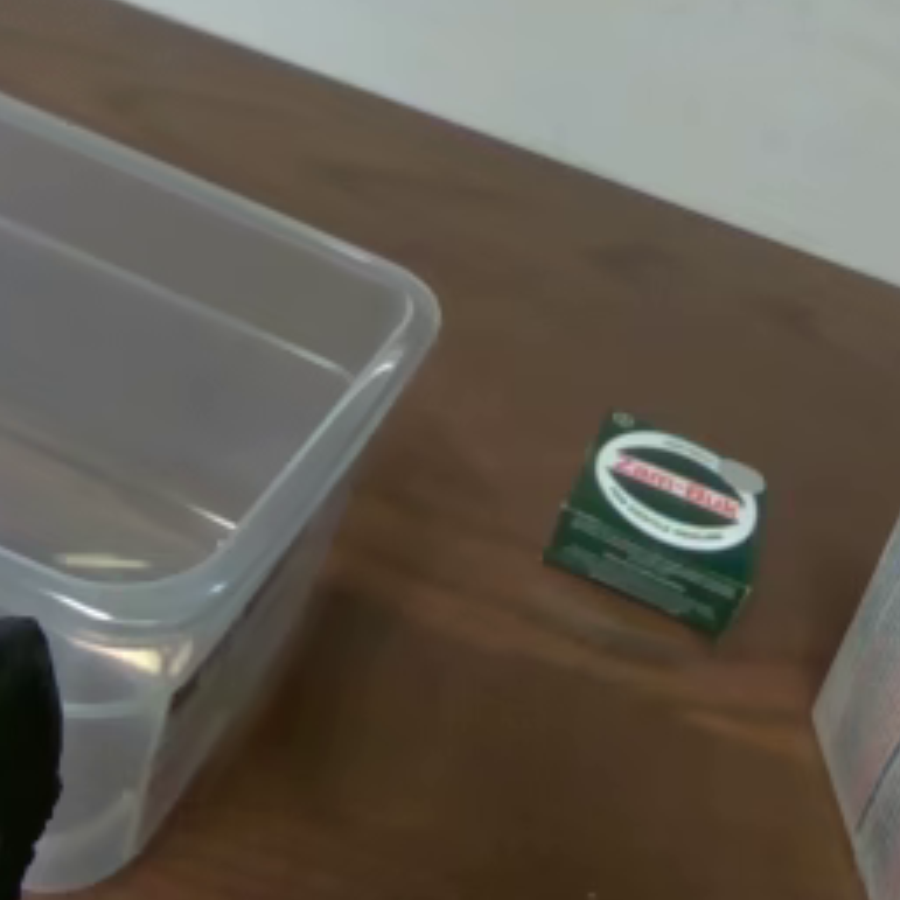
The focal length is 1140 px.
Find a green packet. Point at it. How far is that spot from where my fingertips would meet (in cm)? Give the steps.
Where the fingertips would meet: at (614, 721), depth ≈ 9.5 cm
Green packet: at (663, 506), depth ≈ 36.0 cm
Ahead = object depth - fingertip depth = 36.0 - 9.5 = 26.5 cm
Right of the fingertips ≈ 1.5 cm
Down from the fingertips ≈ 2.9 cm
Straight-line distance = √(ahead² + right² + down²) = √(26.5² + 1.5² + 2.9²) = 26.7 cm
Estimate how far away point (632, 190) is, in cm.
60.3
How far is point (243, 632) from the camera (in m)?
0.245
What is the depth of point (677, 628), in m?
0.350
